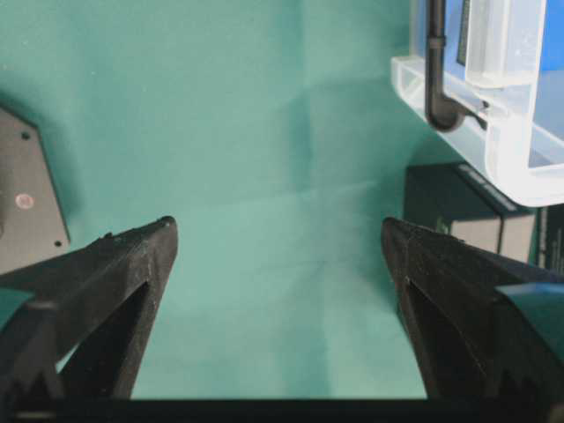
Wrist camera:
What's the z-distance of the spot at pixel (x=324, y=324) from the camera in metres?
0.480 metres.
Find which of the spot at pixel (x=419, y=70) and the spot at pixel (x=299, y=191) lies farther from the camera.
The spot at pixel (x=299, y=191).
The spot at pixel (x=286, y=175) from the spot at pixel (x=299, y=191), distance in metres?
0.017 metres.
